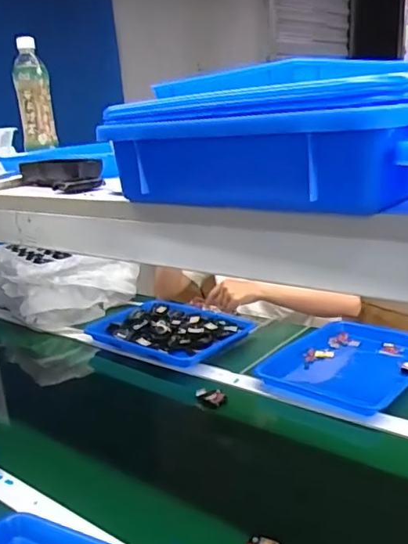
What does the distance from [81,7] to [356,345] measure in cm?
172.9

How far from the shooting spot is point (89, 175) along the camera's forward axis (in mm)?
565

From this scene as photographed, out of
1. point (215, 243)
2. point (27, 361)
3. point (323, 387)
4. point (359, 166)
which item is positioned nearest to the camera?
point (359, 166)

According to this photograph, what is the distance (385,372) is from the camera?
958 mm

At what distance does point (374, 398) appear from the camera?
0.89 meters

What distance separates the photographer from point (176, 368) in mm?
1018

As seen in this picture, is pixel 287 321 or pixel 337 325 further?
pixel 287 321

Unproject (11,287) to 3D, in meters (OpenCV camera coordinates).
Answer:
(-0.480, 0.040, 1.318)

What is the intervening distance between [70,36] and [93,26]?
6.24 inches

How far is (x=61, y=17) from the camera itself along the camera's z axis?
79.05 inches

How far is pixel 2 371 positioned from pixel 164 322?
26.56 inches

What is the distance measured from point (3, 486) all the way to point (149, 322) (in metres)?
0.48

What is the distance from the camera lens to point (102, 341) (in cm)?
113.4

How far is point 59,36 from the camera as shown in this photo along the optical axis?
2.00 metres

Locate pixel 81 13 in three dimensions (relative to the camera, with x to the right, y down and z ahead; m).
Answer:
(-0.471, -0.983, 2.099)

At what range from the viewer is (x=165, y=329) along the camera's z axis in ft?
3.63

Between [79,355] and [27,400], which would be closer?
[79,355]

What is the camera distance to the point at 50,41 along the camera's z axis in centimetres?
194.9

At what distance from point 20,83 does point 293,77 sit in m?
0.69

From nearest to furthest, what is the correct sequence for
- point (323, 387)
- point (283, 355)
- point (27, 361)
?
point (323, 387) → point (283, 355) → point (27, 361)

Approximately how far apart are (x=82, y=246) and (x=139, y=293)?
85.1 centimetres

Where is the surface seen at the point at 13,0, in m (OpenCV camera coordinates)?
(-0.617, -0.876, 1.772)
